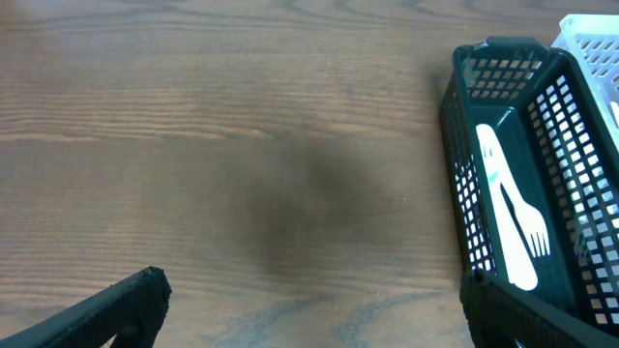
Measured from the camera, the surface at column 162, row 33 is 46.6 centimetres away.
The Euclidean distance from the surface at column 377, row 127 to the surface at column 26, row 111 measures 45.3 centimetres.
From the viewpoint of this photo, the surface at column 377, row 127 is 39.2 centimetres away.
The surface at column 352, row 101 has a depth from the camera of 40.9 centimetres.
